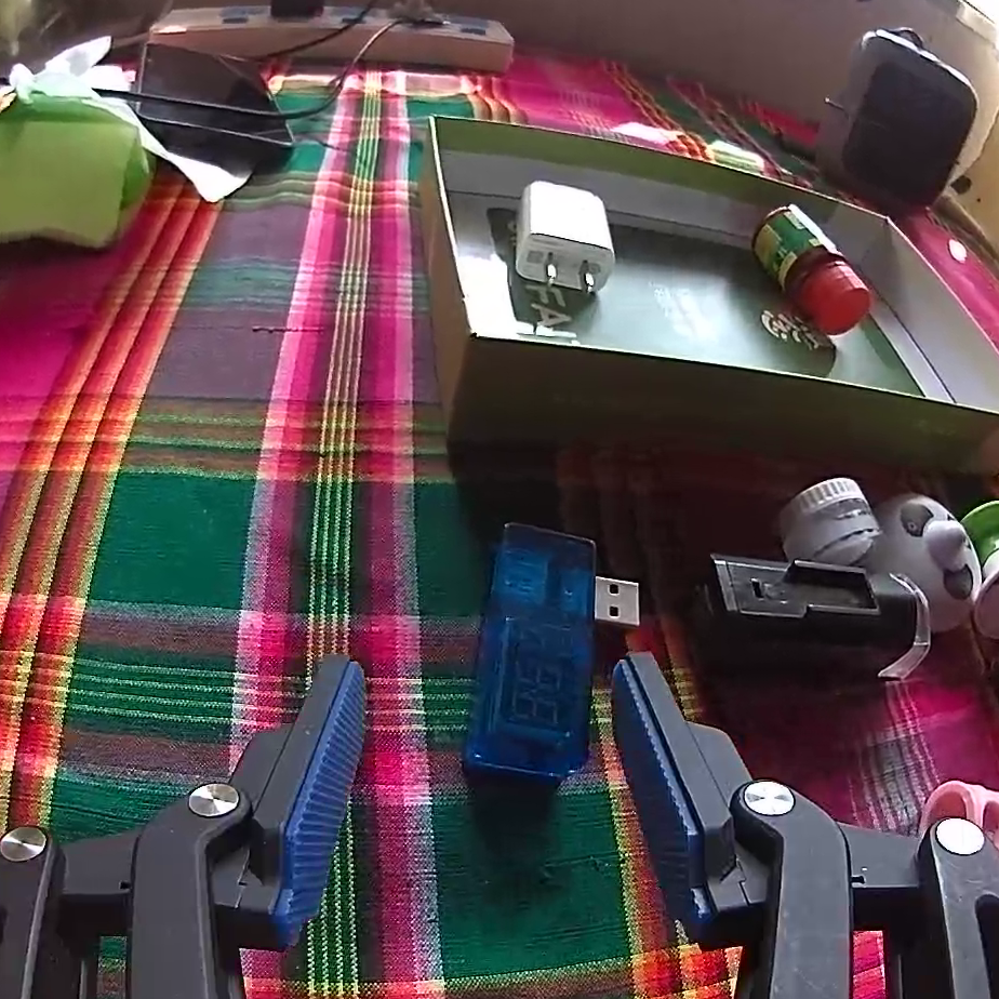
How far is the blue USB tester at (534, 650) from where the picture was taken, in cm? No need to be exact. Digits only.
13
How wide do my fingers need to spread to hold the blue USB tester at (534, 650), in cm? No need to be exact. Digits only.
2
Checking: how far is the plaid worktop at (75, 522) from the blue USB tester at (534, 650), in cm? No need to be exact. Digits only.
11
